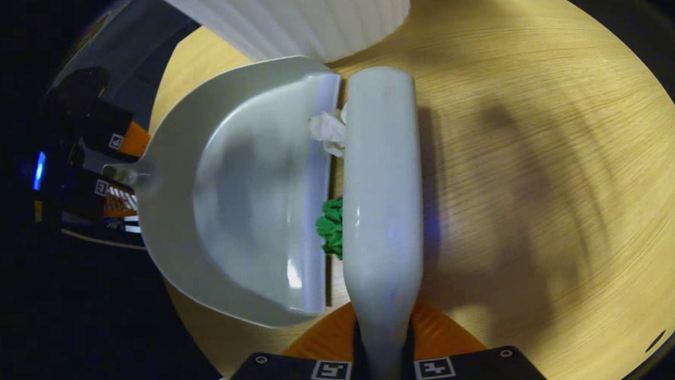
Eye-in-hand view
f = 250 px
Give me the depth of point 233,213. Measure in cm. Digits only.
19.1
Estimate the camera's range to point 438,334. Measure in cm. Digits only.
7.9
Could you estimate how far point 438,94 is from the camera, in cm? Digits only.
14.9
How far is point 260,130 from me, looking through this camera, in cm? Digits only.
19.1
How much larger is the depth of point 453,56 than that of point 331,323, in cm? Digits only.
4.8
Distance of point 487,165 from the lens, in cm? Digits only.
13.3
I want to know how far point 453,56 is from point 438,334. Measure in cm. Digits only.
21.2
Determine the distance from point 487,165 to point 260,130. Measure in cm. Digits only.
17.8
